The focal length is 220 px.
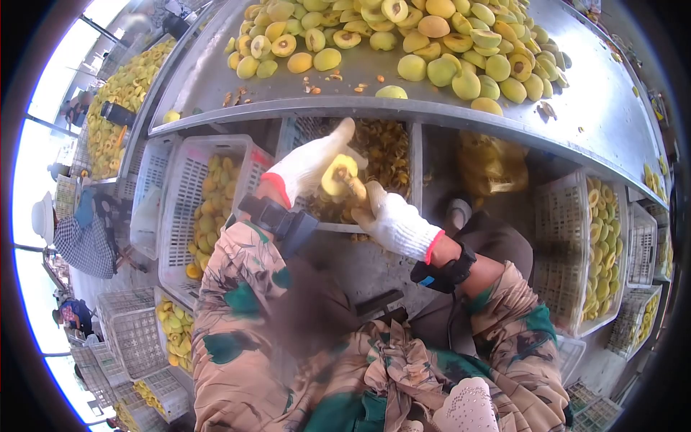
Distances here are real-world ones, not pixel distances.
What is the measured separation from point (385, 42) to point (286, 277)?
18.95 inches

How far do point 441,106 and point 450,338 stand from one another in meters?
0.396

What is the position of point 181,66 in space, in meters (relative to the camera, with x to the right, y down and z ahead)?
(-0.578, -0.499, 0.456)

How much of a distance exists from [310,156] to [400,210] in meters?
0.133

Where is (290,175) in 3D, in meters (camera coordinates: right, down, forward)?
(-0.073, -0.046, 0.261)

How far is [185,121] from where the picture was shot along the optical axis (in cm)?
37.2

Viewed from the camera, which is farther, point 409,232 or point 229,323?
point 409,232

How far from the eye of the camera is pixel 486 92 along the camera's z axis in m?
0.310

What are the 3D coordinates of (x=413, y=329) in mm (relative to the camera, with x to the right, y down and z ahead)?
(128, 238, 395)

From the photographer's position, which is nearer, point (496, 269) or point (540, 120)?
point (496, 269)

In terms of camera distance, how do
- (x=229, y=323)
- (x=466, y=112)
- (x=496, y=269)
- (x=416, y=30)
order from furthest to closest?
(x=416, y=30) → (x=466, y=112) → (x=496, y=269) → (x=229, y=323)

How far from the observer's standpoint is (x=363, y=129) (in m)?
0.730

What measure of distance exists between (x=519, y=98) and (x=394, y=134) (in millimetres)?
439

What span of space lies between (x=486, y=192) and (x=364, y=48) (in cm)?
53.0

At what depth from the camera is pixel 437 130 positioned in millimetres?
683

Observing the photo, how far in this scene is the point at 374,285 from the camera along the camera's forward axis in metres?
0.695

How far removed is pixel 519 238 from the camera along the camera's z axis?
0.931 ft

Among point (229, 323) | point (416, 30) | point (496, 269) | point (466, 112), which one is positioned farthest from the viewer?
point (416, 30)

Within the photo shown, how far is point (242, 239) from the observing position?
233mm

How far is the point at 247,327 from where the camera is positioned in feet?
0.682

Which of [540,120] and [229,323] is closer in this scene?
[229,323]

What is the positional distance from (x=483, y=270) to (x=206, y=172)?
892 mm

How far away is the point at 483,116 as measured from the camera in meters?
0.275
